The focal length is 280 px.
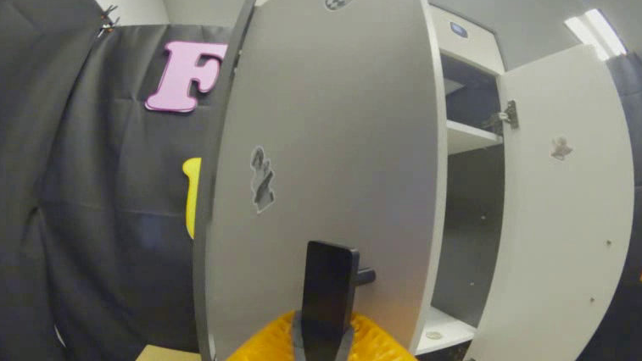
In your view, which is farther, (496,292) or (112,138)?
(112,138)

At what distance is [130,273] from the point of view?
0.563m

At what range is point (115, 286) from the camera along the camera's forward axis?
1.766ft

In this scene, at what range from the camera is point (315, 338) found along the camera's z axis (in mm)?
107

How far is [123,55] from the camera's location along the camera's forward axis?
641mm

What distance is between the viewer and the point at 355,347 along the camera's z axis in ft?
0.310

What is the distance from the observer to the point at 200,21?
0.841m

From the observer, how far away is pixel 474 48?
0.348m

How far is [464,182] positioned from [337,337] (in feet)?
1.324

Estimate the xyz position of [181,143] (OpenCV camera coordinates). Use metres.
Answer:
(-0.385, -0.117, 0.676)

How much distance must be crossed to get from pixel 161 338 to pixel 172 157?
1.993ft

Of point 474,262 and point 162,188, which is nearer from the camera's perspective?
point 474,262

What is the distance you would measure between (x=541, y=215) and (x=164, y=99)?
91.6 centimetres

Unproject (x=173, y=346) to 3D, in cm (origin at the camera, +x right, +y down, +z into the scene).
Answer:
(-43.0, 55.2, 56.5)

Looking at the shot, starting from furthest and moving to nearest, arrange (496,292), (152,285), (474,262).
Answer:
1. (152,285)
2. (474,262)
3. (496,292)

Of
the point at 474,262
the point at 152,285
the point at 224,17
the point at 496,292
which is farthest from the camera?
the point at 224,17

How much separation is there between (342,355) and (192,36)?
1029 mm

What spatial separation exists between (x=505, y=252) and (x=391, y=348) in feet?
1.027

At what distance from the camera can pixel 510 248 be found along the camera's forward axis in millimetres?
294

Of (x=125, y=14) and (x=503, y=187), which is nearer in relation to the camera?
(x=503, y=187)

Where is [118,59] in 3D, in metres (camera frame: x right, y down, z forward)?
(-0.678, -0.465, 0.633)

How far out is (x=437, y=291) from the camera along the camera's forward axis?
0.439 m

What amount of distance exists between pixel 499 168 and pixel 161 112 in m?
0.826
